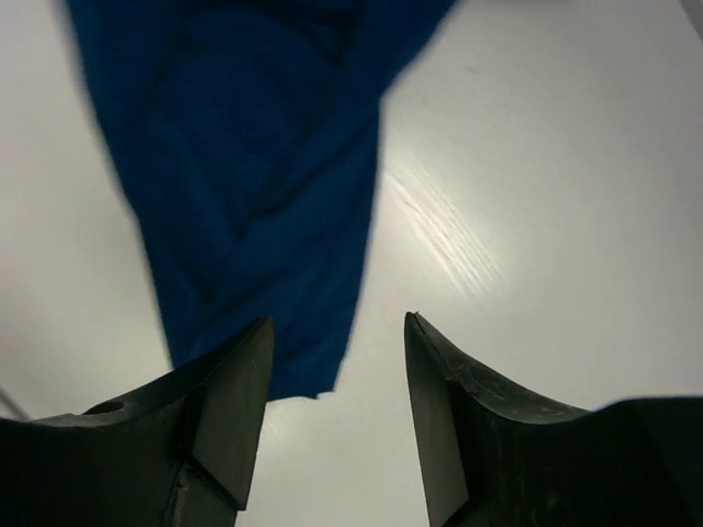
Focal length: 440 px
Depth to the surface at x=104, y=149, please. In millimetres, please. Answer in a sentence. The estimated depth of the surface at x=104, y=149 from the camera is 359 mm.
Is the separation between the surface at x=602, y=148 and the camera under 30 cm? No.
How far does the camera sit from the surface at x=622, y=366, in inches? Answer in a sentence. The distance between the lens and the surface at x=622, y=366 is 17 in.
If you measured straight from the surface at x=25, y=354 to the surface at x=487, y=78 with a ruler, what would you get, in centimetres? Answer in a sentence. The surface at x=25, y=354 and the surface at x=487, y=78 sit about 47 cm from each other.
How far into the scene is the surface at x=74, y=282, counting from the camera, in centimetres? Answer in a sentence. From where the picture was taken, the surface at x=74, y=282 is about 37 cm away.
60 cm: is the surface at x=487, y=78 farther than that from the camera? No.
